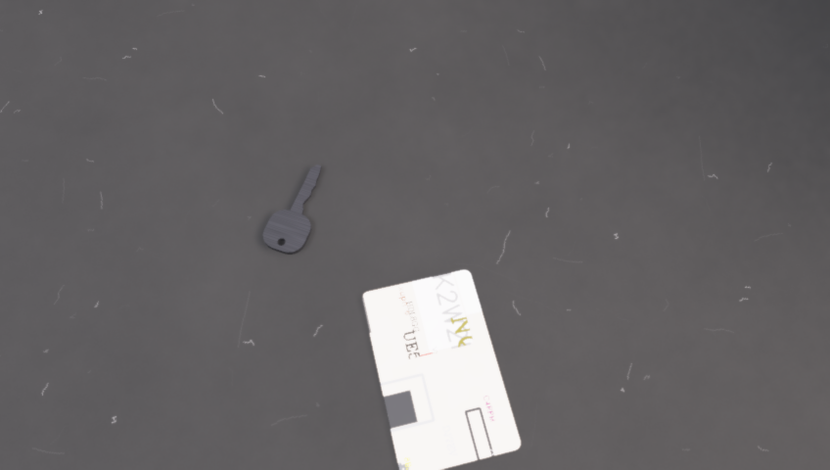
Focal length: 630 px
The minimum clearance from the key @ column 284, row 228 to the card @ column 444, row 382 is 3.9 centimeters.
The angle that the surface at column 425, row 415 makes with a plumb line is 90 degrees.
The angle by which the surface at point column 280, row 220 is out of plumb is 90 degrees.
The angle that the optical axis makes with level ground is 66 degrees.
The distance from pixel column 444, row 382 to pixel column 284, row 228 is 10.9 centimeters.
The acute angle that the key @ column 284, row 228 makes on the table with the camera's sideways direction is 70 degrees.
